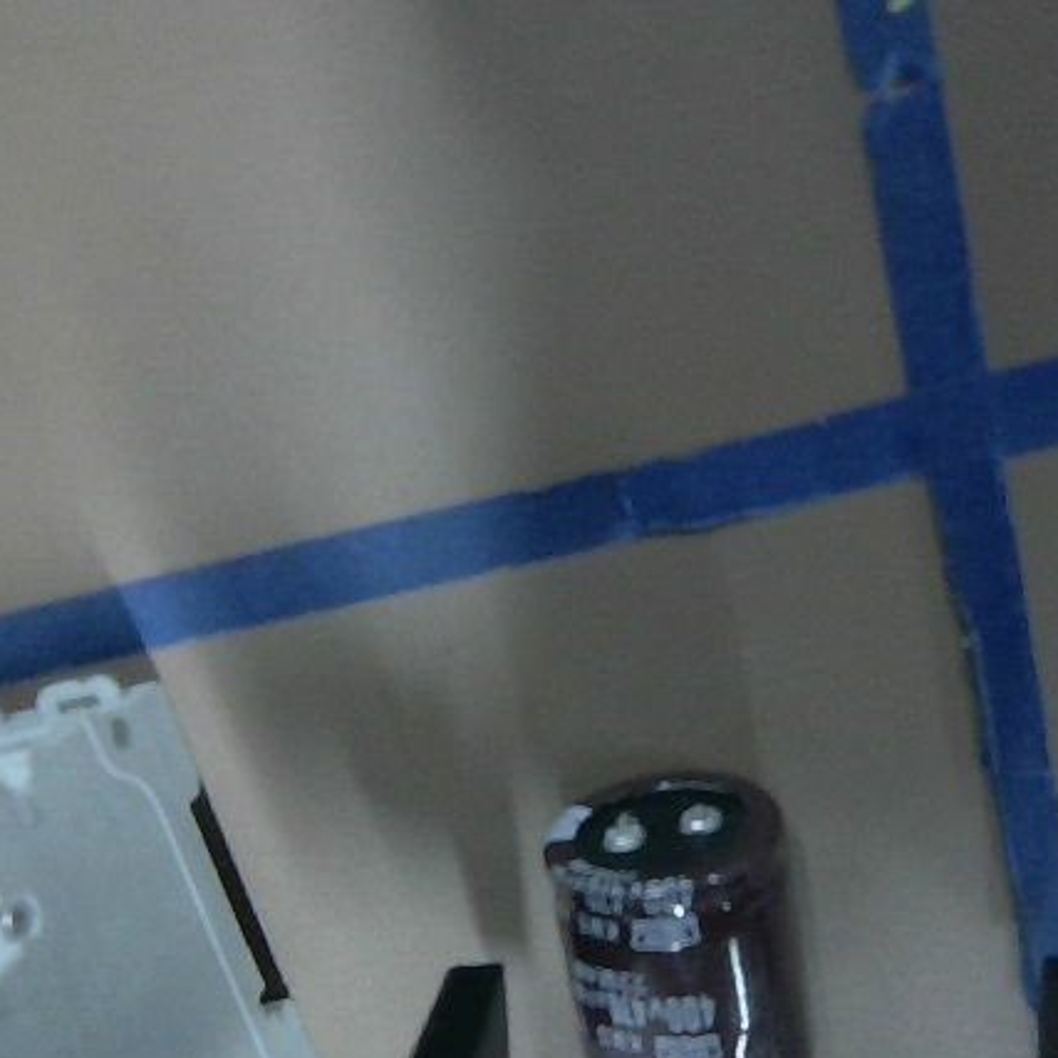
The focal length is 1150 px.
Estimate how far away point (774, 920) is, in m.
0.140
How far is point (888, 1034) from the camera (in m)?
0.170
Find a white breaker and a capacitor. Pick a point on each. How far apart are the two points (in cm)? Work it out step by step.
White breaker: pixel (26, 967), depth ≈ 12.1 cm
Capacitor: pixel (687, 979), depth ≈ 13.4 cm
Gap across the image ≈ 7.0 cm
Depth gap = 13.4 - 12.1 = 1.3 cm
Total distance = √(gap across the image² + depth gap²) = √(7.0² + 1.3²) = 7.1 cm
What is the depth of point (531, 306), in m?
0.141
